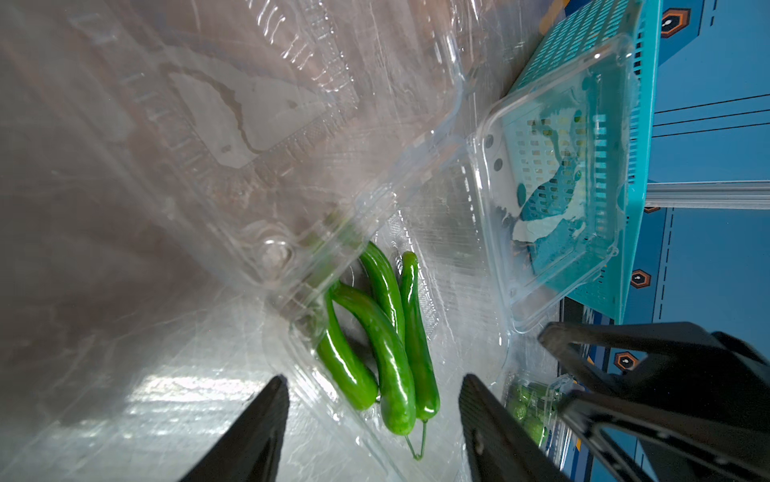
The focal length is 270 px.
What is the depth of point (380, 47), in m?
0.17
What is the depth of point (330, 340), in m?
0.15
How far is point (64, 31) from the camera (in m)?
0.08
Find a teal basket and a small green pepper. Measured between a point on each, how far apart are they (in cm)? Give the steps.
Teal basket: at (592, 25), depth ≈ 25.0 cm
Small green pepper: at (397, 382), depth ≈ 15.7 cm
Difference across the image ≈ 32.4 cm
Depth difference = 25.0 - 15.7 = 9.3 cm
Total distance = √(difference across the image² + depth difference²) = √(32.4² + 9.3²) = 33.7 cm
